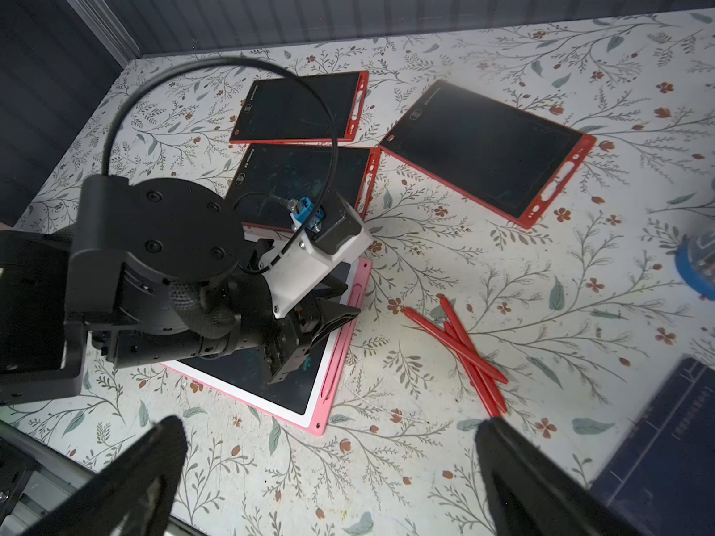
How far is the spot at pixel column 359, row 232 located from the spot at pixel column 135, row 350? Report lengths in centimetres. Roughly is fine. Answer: 16
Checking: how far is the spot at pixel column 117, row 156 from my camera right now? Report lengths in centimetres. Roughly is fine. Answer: 54
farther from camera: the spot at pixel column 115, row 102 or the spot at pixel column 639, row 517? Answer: spot at pixel column 115, row 102
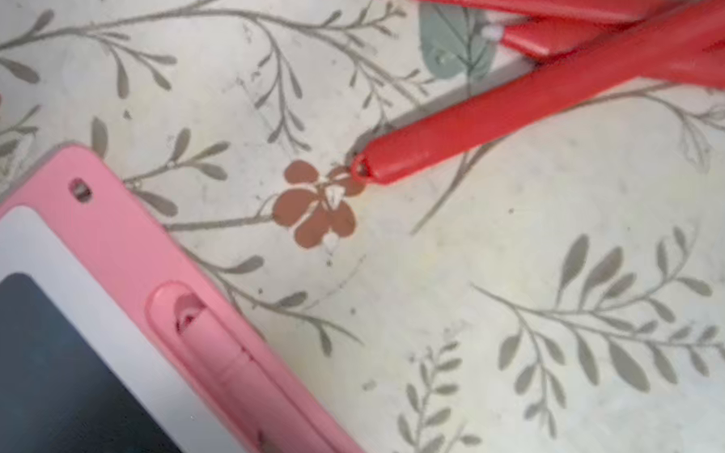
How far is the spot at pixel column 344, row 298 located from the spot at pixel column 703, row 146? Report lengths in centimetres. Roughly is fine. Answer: 9
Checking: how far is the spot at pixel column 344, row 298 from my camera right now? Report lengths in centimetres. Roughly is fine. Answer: 11
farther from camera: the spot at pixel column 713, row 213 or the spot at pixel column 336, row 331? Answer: spot at pixel column 713, row 213
